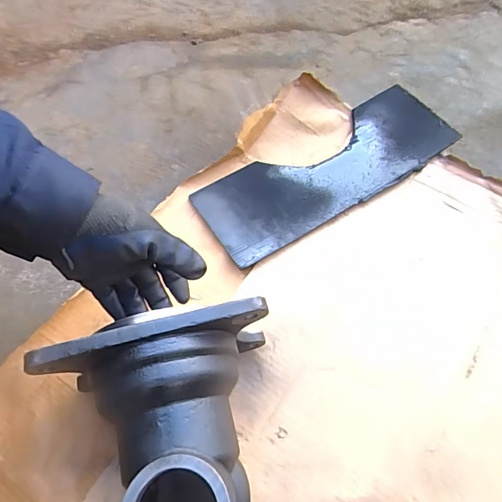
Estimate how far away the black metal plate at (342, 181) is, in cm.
59.8
